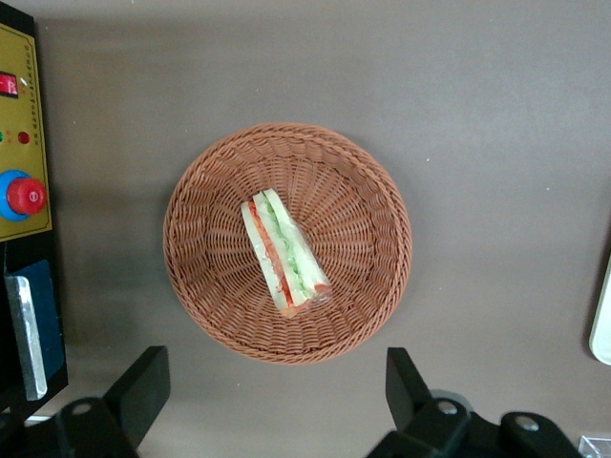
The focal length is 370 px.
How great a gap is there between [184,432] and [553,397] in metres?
0.546

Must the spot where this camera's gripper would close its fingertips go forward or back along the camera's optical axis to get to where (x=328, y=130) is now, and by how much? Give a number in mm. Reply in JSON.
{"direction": "forward", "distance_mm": 249}

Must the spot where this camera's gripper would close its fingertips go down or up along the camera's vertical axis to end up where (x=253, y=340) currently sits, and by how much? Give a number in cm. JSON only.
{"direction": "down", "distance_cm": 8.5}

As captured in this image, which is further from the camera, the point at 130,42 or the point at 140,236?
the point at 140,236

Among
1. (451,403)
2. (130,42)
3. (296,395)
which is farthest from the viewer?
(296,395)

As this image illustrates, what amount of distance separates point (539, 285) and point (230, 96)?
0.464 meters

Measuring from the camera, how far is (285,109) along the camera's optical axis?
1.485 feet

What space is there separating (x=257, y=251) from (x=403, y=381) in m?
0.304

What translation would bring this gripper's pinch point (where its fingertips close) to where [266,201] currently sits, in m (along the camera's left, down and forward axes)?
(0.036, -0.090, 0.272)

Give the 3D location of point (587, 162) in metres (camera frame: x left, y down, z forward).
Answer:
(-0.336, -0.086, 0.443)

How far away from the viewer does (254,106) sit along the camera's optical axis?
455 millimetres

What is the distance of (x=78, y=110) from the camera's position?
470 mm

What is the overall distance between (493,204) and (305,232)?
0.238 meters

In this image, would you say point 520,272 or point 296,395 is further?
point 296,395

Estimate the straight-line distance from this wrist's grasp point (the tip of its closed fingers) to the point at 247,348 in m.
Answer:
0.326

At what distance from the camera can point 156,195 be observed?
48.9 centimetres

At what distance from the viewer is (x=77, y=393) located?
1.870ft

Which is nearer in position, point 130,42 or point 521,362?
point 130,42

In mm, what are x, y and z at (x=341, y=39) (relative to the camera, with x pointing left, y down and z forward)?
(-39, -228, 431)

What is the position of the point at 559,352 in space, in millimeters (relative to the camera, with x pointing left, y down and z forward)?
(-343, 162, 501)

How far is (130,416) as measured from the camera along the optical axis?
11.6 cm

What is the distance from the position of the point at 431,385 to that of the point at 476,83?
1.331ft

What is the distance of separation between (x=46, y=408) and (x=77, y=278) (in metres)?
0.236

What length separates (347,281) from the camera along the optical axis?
0.486m

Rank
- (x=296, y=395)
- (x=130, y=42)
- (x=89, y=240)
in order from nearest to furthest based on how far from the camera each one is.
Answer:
(x=130, y=42), (x=89, y=240), (x=296, y=395)

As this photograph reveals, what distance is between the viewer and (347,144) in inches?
16.28

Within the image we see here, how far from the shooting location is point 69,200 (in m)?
0.498
